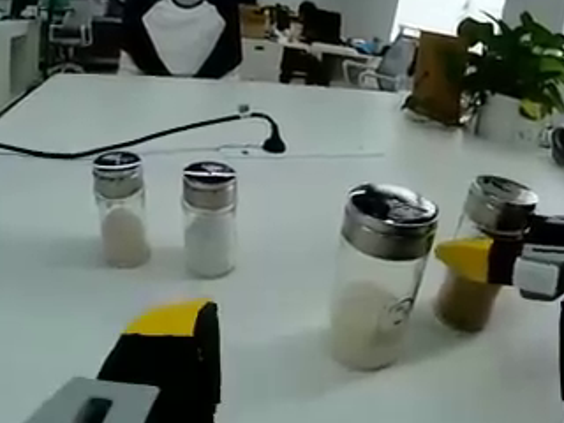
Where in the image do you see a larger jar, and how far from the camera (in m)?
(381, 274), 0.197 m

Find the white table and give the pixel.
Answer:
[29,305]

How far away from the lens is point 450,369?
234 millimetres

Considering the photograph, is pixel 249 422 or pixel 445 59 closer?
pixel 249 422

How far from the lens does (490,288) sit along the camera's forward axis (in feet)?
0.82

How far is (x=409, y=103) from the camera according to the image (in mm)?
971

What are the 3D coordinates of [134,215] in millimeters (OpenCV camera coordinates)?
(-124, 8, 292)

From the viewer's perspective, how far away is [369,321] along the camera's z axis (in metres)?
0.21

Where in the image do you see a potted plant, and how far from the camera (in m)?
[522, 67], 0.712 m

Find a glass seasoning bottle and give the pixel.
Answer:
(490, 221)

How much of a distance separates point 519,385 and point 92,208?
42.8cm

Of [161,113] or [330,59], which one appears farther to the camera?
[330,59]

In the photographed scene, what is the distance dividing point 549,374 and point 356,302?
171 mm

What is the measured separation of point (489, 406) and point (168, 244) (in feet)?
0.98

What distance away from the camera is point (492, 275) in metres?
0.21

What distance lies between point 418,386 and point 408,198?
13.2 centimetres

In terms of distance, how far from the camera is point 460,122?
3.128 ft

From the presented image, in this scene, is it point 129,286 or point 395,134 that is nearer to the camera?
point 129,286

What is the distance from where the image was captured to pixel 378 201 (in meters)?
0.20

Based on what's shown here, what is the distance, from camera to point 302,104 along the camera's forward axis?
0.91 m

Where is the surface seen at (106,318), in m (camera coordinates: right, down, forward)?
(-0.138, 0.084, 0.253)

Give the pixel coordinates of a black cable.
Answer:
(166, 134)
